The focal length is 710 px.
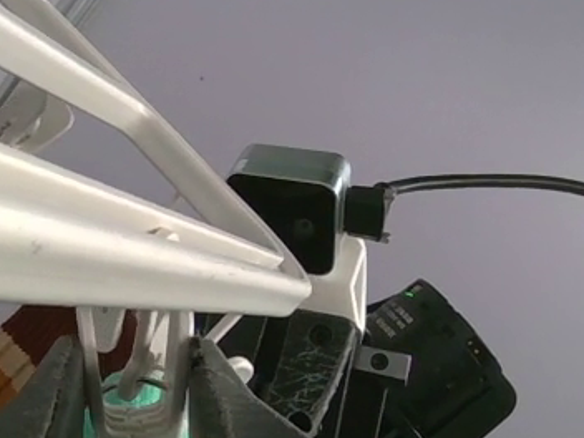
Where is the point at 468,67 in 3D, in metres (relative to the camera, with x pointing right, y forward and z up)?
(0.178, 0.811, 0.157)

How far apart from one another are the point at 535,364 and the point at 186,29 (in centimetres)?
53.4

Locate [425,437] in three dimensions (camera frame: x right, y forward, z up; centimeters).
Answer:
(5.7, 32.4, -9.6)

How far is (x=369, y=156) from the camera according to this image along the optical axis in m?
0.82

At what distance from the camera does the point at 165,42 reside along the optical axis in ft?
2.85

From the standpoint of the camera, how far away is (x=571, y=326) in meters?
0.76

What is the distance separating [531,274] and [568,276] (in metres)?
0.03

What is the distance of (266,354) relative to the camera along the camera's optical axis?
0.801 ft

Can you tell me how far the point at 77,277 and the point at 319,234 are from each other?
0.550 feet

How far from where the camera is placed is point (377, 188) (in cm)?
27.7

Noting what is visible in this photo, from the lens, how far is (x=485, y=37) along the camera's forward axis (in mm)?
812

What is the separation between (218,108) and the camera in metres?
0.85

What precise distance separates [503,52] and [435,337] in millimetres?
552

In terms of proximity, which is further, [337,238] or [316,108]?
[316,108]

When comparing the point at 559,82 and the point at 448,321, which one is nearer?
the point at 448,321

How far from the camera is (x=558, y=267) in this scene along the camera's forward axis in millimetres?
769

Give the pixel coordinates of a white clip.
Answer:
(158, 427)
